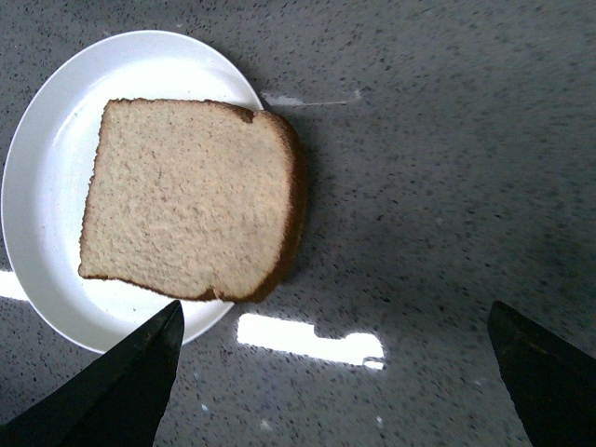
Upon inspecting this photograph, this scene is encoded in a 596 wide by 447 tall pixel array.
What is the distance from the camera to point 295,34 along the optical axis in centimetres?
20.6

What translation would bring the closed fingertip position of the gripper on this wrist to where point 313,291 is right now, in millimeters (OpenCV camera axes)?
(0, 11, 93)

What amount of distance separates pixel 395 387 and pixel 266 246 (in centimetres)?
9.3

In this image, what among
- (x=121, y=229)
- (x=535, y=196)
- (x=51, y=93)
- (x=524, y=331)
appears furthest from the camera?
(x=51, y=93)

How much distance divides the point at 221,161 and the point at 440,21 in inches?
5.14

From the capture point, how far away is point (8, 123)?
263mm

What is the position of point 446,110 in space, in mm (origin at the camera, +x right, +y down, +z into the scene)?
(73, -58, 181)

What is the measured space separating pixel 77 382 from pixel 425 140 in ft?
0.560

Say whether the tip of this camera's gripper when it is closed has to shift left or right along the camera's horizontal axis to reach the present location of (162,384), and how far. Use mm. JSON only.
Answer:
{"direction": "left", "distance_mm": 40}

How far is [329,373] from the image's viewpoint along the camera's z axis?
18.8cm

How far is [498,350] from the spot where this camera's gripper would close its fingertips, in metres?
0.046

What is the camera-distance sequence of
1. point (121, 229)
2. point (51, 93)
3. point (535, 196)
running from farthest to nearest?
point (51, 93)
point (121, 229)
point (535, 196)

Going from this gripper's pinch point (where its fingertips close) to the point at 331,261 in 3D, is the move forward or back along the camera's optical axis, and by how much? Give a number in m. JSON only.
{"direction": "forward", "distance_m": 0.092}

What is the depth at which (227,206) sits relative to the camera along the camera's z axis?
17.8 centimetres

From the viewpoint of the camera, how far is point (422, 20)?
0.615ft

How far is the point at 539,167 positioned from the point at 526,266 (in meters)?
0.046

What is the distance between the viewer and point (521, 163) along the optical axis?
0.171m

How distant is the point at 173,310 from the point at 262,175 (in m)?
0.091

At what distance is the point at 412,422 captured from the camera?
0.176 meters

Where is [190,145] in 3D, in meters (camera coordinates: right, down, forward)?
(-0.056, -0.043, 0.192)

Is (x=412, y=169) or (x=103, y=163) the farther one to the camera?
(x=103, y=163)

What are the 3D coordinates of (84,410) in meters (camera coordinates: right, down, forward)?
(-0.036, 0.031, 0.062)

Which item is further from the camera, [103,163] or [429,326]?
[103,163]

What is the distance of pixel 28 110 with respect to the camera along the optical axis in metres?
0.230

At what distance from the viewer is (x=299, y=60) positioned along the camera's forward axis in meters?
0.205

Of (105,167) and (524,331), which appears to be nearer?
(524,331)

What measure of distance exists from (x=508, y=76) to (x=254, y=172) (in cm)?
12.9
